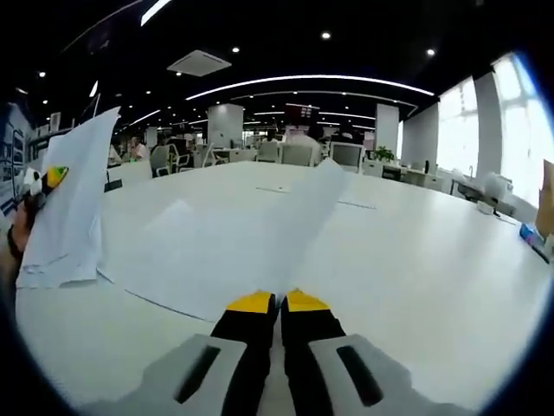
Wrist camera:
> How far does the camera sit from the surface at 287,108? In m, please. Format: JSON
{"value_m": 2.71}
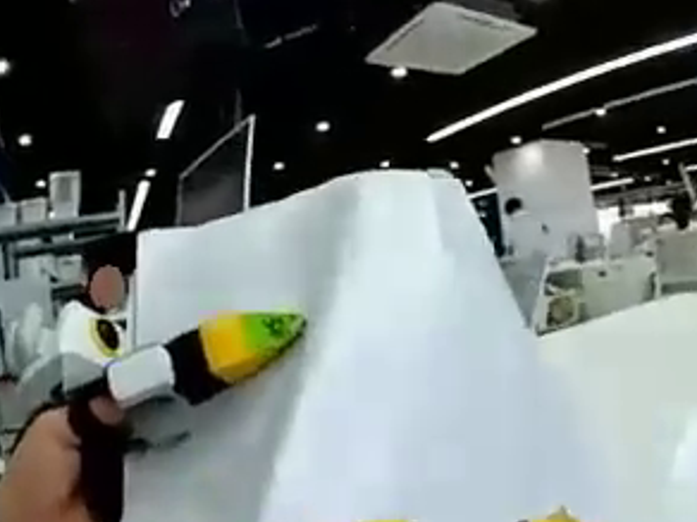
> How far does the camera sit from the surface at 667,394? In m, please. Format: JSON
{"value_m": 0.35}
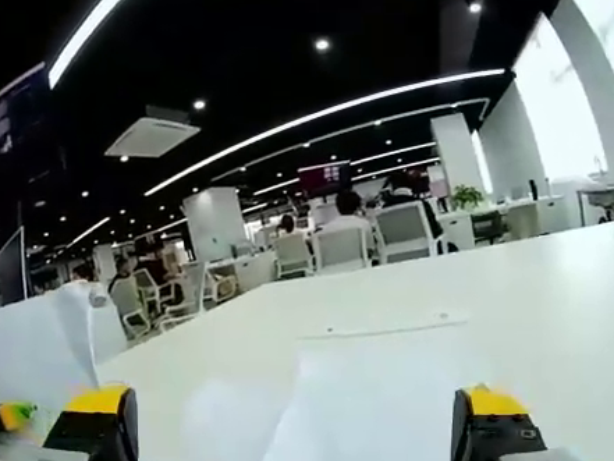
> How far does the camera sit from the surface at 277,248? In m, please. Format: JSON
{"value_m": 3.95}
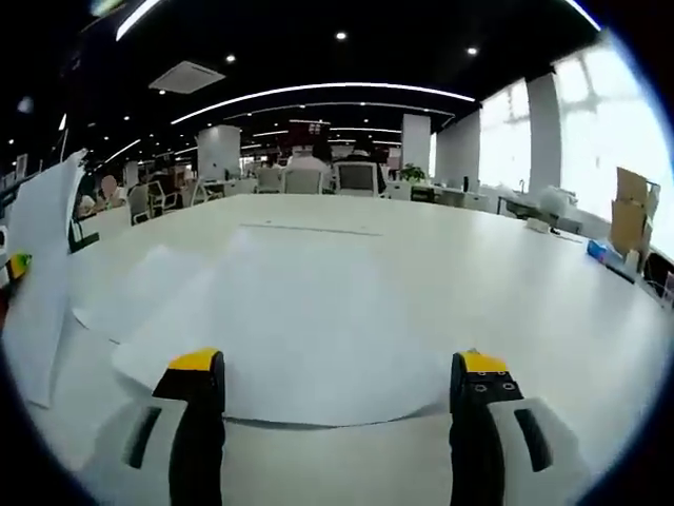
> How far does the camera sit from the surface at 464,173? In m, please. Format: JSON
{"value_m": 4.10}
